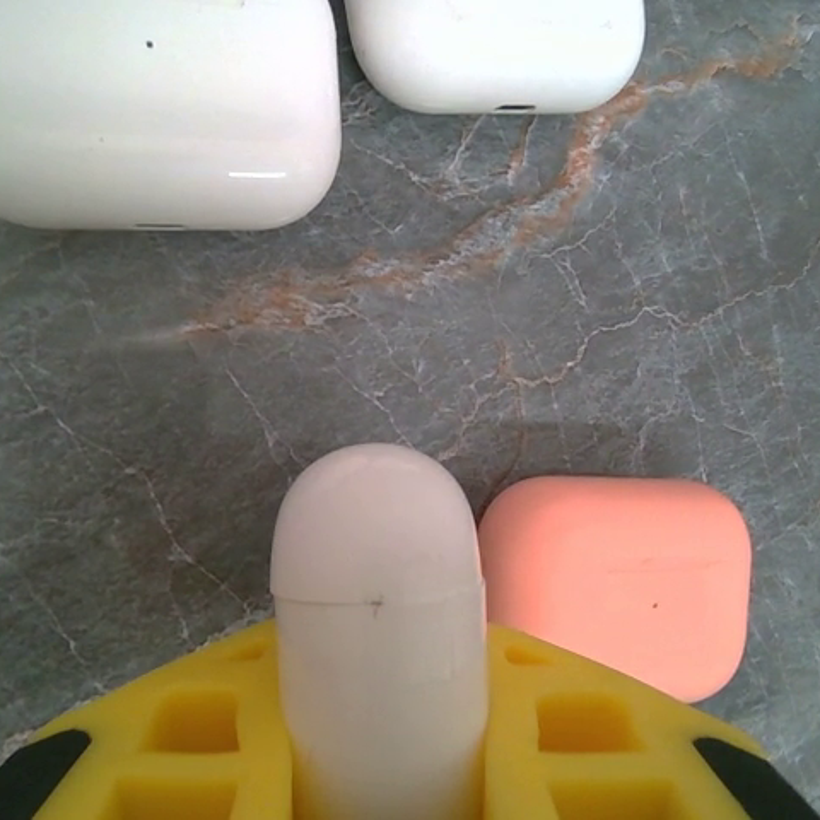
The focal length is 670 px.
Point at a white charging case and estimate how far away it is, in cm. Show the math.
Position in the image: (376, 579)
Opposite edges: (277, 631), (486, 631)
Span in pixels = 486 - 277 = 209 px
Actual span: about 1.9 cm
Distance from the camera = focal length * actual span / span in pixels = 670 * 1.9 / 209 = 6.1 cm
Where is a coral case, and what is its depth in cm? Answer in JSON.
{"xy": [615, 579], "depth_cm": 12.0}
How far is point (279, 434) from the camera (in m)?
0.119
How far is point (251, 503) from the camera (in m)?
0.117
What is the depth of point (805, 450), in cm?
16.6
